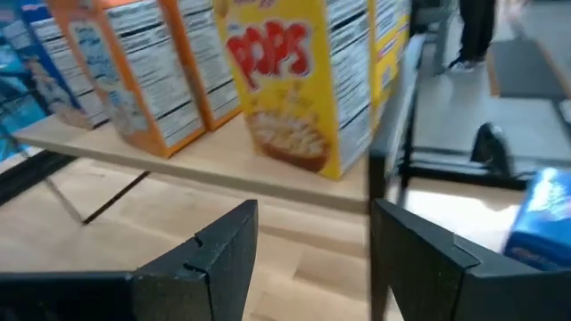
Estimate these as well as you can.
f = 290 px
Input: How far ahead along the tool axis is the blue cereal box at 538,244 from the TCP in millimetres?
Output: 29 mm
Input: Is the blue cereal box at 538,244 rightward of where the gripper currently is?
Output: yes
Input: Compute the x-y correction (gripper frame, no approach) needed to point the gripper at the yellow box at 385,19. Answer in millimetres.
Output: right 43 mm / up 74 mm
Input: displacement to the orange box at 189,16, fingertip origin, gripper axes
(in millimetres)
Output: left 82 mm / up 79 mm / forward 126 mm
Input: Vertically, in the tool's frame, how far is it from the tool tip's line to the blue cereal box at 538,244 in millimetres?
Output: down 38 mm
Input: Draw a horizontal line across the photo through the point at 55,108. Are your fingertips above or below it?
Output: below
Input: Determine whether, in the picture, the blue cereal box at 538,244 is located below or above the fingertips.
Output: below
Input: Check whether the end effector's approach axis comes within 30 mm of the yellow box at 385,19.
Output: no
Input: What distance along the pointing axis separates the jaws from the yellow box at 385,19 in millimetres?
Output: 85 mm
